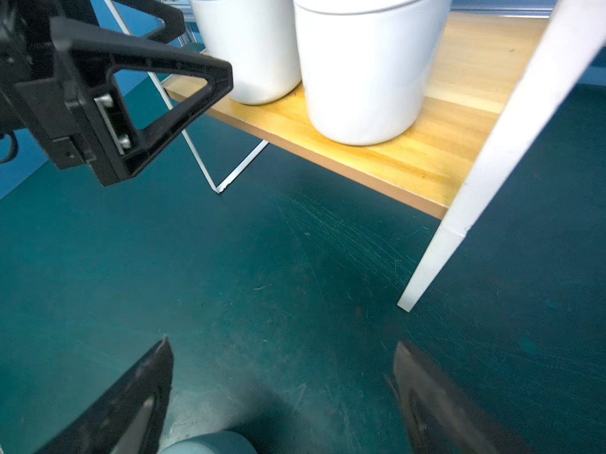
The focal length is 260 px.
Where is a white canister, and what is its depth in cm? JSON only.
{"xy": [367, 44], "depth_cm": 11.8}
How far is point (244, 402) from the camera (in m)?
0.244
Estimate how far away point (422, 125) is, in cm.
16.8
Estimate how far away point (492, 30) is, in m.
0.208
